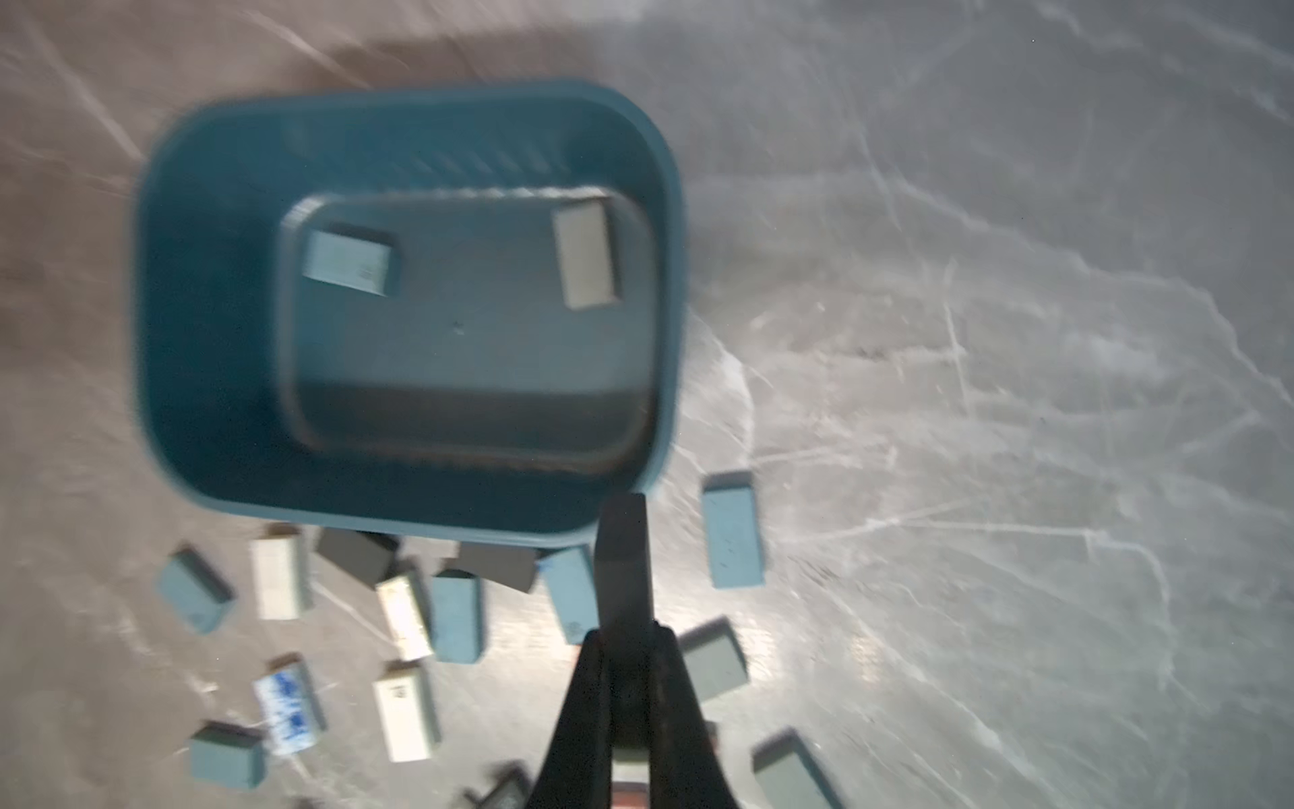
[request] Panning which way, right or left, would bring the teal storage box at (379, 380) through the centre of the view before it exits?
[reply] left
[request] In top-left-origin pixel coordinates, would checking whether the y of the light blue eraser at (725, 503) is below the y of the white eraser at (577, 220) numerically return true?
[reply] no
